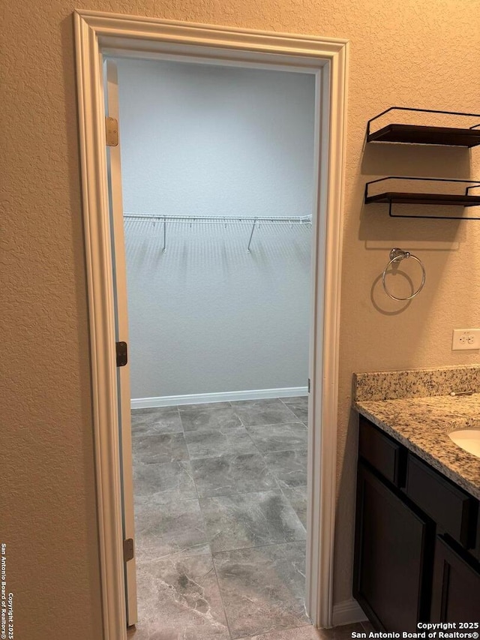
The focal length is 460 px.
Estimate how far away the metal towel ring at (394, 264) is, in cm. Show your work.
Edges: (401, 248), (401, 302)
Actual span ≈ 20.1 cm
Apparent span = 302 − 248 = 54 px
Depth = focal length × actual span / apparent span = 460 × 20.1 / 54 = 171.2 cm
